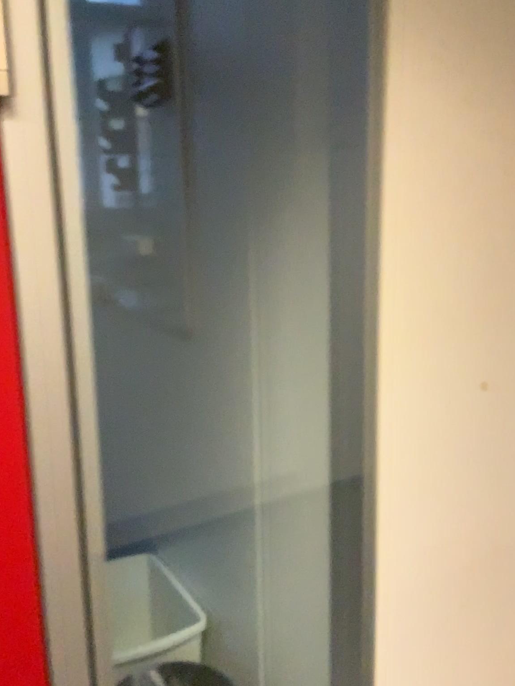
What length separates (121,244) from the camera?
6.56ft

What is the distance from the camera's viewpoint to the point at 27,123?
0.77 m

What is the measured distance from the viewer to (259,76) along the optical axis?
52.6 inches

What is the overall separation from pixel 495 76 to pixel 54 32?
0.70 meters

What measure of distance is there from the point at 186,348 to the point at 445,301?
77cm

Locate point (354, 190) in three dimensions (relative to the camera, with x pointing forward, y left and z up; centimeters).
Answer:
(106, -14, 22)

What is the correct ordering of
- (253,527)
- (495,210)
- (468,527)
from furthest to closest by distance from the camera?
(253,527) → (468,527) → (495,210)

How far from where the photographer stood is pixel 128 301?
6.64 feet

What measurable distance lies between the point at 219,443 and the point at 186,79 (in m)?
0.82

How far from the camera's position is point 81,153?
2113 millimetres

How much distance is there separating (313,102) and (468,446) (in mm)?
639

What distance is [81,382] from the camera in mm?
861

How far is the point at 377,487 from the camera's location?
117cm

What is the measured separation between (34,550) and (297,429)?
64 cm

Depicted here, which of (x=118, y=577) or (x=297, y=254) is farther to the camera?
(x=118, y=577)

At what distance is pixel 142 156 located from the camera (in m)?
1.78

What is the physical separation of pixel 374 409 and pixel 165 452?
98 centimetres

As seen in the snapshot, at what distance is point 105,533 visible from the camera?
93.6 inches

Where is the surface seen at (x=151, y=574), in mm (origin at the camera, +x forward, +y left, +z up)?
(2151, 309, -676)

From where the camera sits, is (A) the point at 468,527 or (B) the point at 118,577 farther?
(B) the point at 118,577

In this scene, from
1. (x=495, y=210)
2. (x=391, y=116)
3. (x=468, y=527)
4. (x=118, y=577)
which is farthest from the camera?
(x=118, y=577)

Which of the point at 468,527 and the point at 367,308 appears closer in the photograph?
the point at 367,308

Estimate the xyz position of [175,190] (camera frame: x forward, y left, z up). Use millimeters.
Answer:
(1672, 190, 354)
